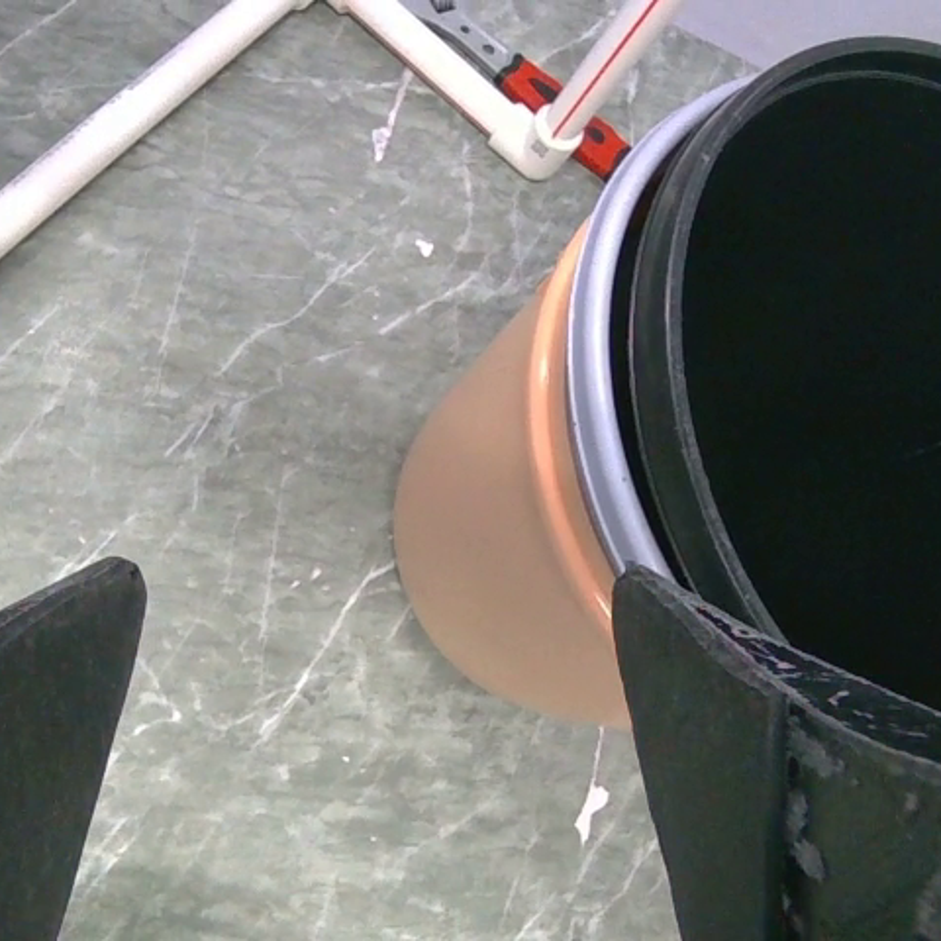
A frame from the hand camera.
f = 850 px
Q: please estimate depth for the black container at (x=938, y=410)
Report lengths in centimetres. Round it.
A: About 37 centimeters.
Q: In this picture, the black container is left of the gripper or right?
A: Right.
